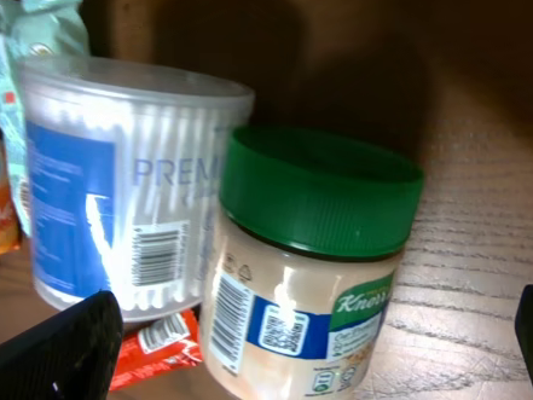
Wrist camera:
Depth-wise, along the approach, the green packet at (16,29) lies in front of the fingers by 116 millimeters.
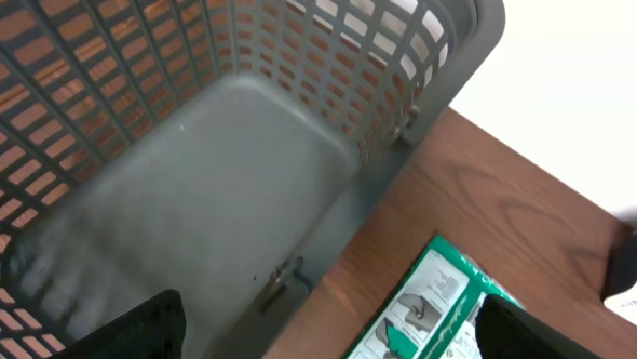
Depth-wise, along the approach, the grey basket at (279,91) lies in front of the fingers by 436 millimeters.
